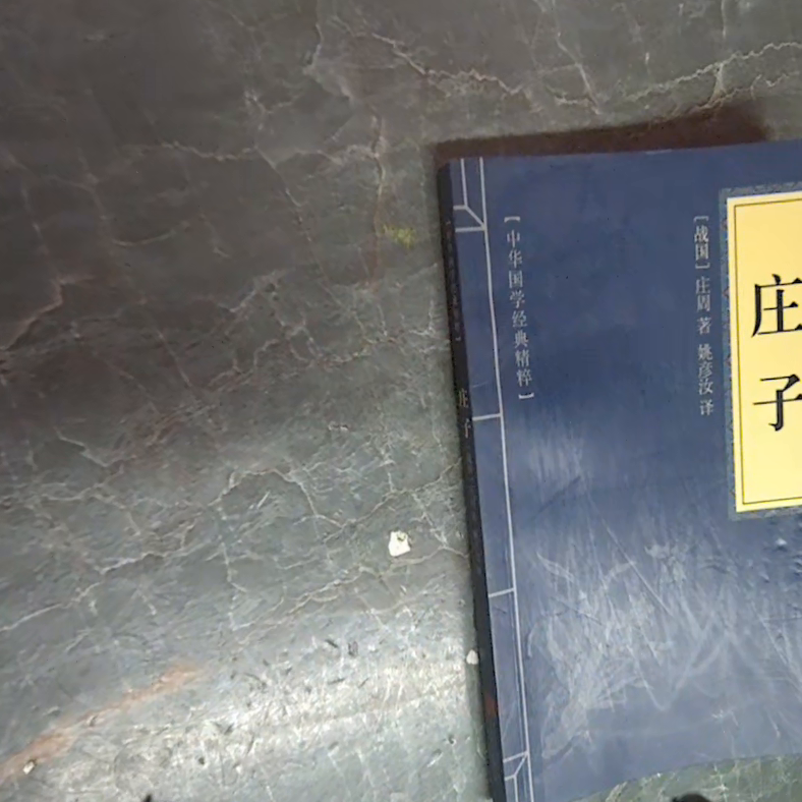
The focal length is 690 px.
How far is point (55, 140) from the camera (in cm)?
16.0
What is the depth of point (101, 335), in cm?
16.7
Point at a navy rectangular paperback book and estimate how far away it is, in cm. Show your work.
Location: (663, 279)
Edge pixels: (651, 152), (685, 767)
Size in pixels = sqrt((685 - 651)^2 + (767 - 152)^2) = 616 px
Physical size ≈ 18.8 cm
Depth = focal length * physical size / size in pixels = 690 * 18.8 / 616 = 21.1 cm
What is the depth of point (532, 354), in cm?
20.1
